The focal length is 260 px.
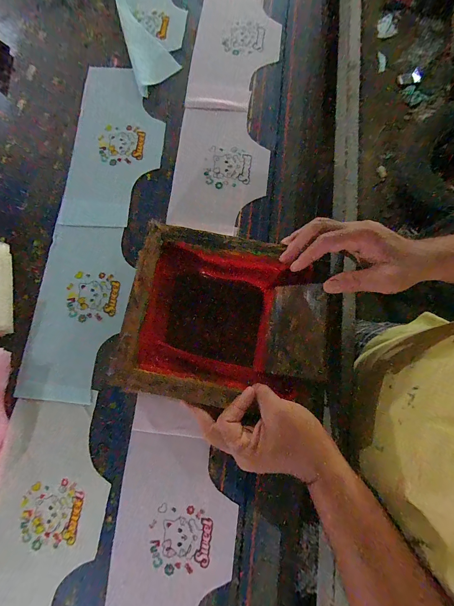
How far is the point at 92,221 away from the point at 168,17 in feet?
1.466

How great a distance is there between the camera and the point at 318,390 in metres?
0.362

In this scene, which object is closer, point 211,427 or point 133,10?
point 211,427

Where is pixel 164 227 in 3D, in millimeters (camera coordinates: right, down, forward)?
(-90, -108, 377)

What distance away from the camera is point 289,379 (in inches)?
14.62

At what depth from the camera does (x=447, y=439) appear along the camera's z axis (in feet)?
0.813

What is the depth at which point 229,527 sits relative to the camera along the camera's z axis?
0.347 m

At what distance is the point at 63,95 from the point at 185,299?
1.519 feet

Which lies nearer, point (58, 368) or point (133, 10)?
point (58, 368)

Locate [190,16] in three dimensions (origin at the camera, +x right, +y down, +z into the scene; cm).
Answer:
(-7.1, -55.3, 51.3)

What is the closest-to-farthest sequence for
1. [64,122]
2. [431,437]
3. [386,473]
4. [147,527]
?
[431,437] < [386,473] < [147,527] < [64,122]

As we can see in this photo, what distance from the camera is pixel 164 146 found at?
17.94 inches

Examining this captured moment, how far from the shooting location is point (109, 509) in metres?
0.353

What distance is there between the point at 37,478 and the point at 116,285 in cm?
28.6

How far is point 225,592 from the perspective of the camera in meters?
0.339

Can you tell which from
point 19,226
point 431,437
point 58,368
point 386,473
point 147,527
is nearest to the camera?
point 431,437

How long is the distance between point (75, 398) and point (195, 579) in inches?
11.14

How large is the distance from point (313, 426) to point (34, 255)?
47.9 cm

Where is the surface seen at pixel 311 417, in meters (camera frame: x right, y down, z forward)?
(0.094, 0.128, 0.294)

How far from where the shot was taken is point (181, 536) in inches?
13.56

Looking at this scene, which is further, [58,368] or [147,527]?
[58,368]

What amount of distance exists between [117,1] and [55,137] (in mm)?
327

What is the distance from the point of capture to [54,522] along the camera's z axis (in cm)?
35.3
